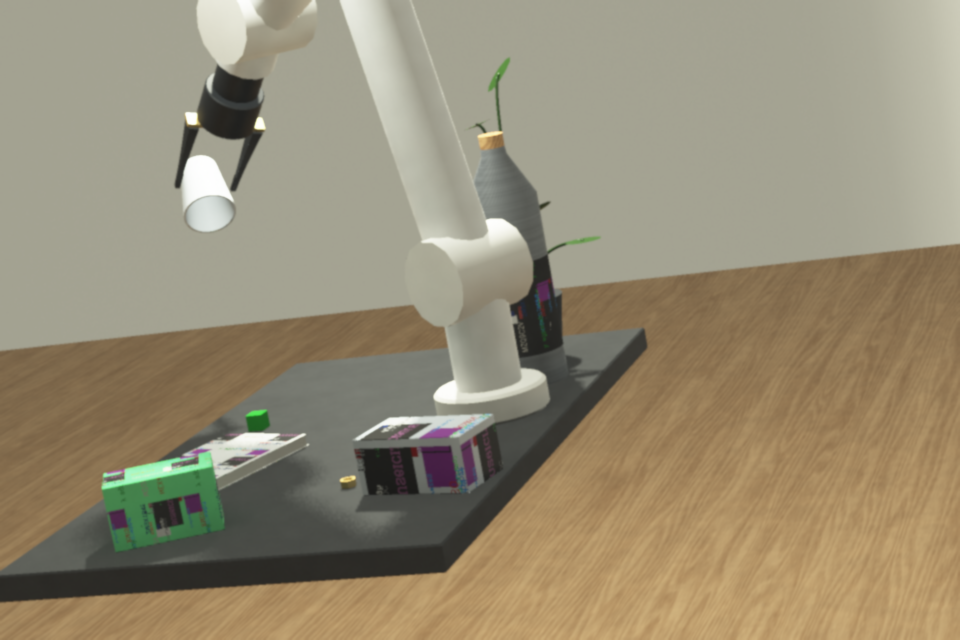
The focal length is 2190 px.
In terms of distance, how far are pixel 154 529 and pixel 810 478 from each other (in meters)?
2.663

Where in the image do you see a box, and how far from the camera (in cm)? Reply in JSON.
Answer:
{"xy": [162, 502], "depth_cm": 229.7}

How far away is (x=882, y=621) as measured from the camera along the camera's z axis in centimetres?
385.1

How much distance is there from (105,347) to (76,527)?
5.355 meters

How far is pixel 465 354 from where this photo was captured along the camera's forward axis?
2.552 m

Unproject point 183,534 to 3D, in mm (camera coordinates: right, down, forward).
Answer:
(-312, 226, 2306)

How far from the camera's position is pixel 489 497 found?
2.269 meters

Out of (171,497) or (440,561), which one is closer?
(440,561)

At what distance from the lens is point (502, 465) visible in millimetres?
2348

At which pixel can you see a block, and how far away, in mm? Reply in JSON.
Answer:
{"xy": [257, 421], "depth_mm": 2714}

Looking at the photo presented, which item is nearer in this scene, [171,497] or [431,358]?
[171,497]

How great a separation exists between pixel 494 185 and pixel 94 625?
7.550 feet

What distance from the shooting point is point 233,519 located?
2345 mm

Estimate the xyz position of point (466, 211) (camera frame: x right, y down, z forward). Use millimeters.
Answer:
(-16, -125, 2532)

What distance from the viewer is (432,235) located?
2537 mm

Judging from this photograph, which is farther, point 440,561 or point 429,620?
point 429,620

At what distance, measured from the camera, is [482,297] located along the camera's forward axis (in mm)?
2520

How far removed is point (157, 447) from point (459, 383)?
11.958ft

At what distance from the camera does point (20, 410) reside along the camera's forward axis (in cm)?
691.7
